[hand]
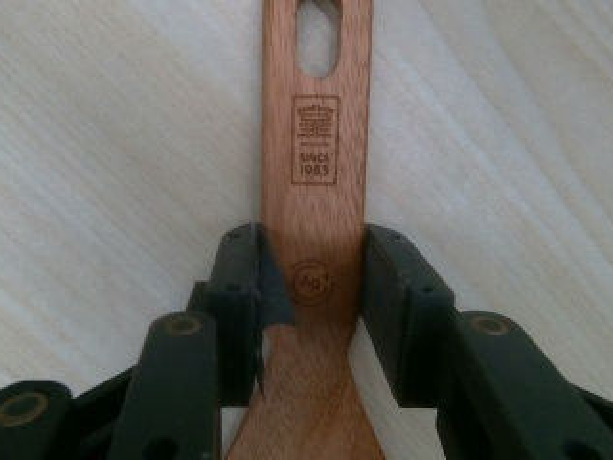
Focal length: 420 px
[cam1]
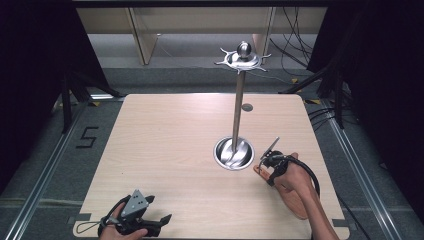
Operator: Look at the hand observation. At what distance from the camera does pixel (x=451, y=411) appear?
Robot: approximately 7.2 cm
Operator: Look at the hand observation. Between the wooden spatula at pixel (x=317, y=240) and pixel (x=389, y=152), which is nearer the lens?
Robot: the wooden spatula at pixel (x=317, y=240)
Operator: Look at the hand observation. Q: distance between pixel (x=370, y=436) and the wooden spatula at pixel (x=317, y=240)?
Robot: approximately 5.0 cm
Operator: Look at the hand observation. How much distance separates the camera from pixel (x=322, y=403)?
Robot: approximately 9.8 cm
